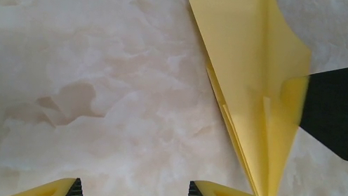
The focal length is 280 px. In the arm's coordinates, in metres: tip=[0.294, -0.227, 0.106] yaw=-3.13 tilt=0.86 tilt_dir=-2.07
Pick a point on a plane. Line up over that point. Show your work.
Plane: pixel (257, 83)
Spot straight below the gripper: (62, 181)
Gap right in the picture ≈ 0.174 m
Gap up in the picture ≈ 0.086 m
Picture right, in the arm's axes = (cos(yaw), sin(yaw)) = (cos(-3.13), sin(-3.13)) = (-1.000, -0.012)
Picture up, in the arm's axes = (-sin(yaw), cos(yaw)) = (0.012, -1.000)
Move = gap right × picture right + gap up × picture up = 0.174 × (-1.000, -0.012) + 0.086 × (0.012, -1.000) = (-0.173, -0.088) m
New position = tip + move = (0.294, -0.227) + (-0.173, -0.088) = (0.121, -0.315) m
Length of the move = √((-0.173)² + (-0.088)²) = 0.194 m
Lined up before moving (within 0.02 m)? 0.194 ≥ 0.02, so no
